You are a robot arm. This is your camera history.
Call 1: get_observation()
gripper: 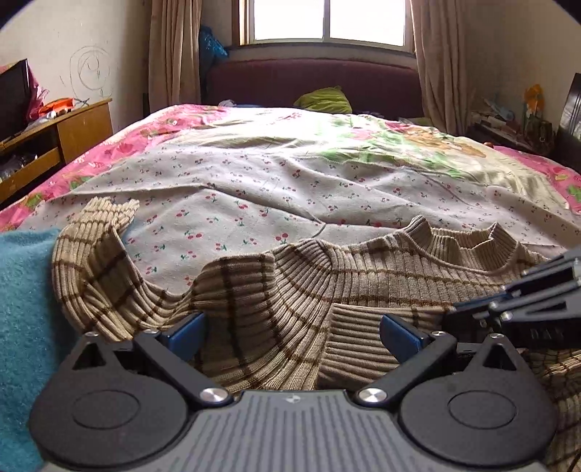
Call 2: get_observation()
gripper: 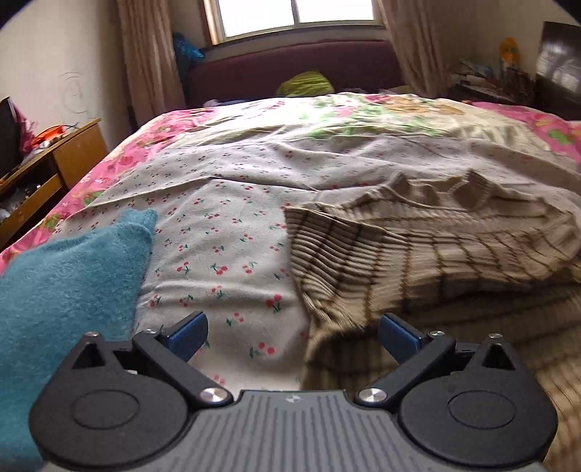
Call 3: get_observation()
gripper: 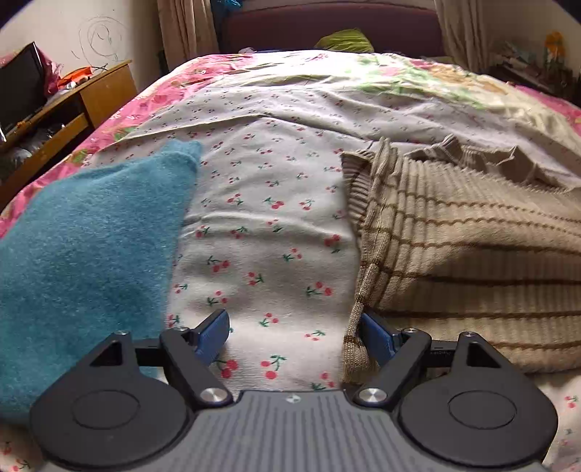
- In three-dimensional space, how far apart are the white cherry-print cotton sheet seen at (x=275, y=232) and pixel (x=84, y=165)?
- 16.1 in.
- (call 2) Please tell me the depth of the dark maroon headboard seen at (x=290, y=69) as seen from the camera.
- 65.1 in.
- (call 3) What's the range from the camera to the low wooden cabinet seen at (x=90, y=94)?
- 30.9 in.
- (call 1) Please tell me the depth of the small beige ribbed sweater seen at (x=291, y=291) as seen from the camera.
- 8.1 in.
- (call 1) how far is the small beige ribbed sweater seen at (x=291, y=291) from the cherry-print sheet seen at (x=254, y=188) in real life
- 6.8 in.
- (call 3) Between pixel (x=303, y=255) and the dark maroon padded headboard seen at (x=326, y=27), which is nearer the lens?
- Pixel (x=303, y=255).
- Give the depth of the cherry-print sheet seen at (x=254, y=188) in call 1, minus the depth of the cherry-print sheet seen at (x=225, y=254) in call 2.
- 2.8 in.
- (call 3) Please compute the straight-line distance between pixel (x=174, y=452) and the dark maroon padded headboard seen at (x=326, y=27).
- 84.3 in.
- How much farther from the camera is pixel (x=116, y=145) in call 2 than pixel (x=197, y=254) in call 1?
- 58.0 in.
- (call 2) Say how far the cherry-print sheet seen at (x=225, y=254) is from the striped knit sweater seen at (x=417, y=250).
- 7.0 in.
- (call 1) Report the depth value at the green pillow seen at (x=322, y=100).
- 62.3 in.
